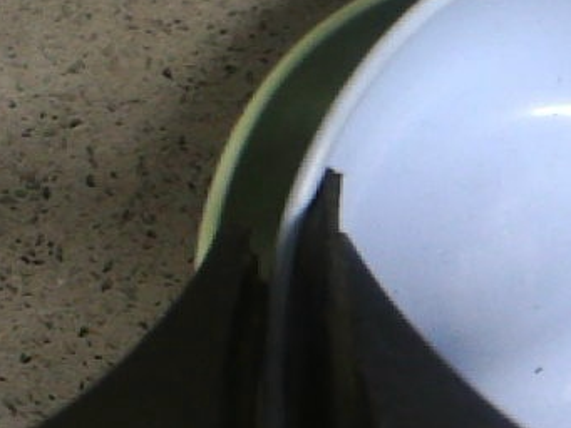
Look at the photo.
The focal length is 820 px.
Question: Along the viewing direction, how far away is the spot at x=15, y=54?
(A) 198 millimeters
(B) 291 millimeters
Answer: A

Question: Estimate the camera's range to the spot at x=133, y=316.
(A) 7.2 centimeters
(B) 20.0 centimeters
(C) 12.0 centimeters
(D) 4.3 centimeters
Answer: B

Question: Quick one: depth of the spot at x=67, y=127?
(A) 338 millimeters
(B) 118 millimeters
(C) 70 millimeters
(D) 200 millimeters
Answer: D

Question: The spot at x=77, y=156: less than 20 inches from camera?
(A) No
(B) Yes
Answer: B

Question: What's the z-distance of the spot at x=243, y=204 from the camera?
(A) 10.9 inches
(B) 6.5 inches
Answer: B

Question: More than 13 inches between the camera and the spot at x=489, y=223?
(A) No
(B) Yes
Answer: A

